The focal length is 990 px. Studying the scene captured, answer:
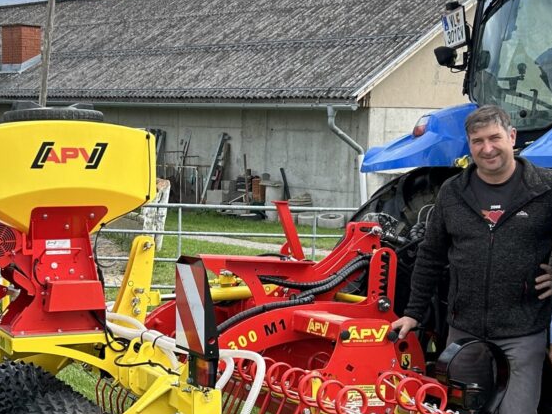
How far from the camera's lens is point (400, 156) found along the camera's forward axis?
18.0 feet

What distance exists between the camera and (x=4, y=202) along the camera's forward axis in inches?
151

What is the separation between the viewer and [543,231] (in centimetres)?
401

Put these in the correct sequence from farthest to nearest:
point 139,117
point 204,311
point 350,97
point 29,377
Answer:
1. point 139,117
2. point 350,97
3. point 29,377
4. point 204,311

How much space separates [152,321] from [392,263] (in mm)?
1115

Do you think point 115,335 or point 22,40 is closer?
point 115,335

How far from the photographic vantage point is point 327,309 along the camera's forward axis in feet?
14.6

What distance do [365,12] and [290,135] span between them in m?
3.36

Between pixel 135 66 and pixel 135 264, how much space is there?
20.3m

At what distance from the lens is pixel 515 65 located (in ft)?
17.9

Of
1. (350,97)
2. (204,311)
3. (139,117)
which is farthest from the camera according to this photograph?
(139,117)

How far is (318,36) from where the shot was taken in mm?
21511

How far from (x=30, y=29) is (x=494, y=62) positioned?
23958mm

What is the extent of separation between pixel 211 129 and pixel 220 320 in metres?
17.2

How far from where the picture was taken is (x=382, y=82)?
1864 cm

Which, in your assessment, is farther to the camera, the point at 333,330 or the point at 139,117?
the point at 139,117

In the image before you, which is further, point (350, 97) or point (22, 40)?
point (22, 40)

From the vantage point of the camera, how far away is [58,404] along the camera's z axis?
13.1ft

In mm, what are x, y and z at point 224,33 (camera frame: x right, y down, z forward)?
(-1237, -4139, 23785)

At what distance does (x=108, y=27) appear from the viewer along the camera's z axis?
90.3ft

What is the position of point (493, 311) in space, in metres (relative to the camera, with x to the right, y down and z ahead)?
(0.85, 0.41, 4.05)

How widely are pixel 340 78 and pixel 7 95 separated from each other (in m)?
10.7

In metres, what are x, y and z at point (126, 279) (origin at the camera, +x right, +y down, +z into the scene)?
(-0.67, 0.32, 4.40)
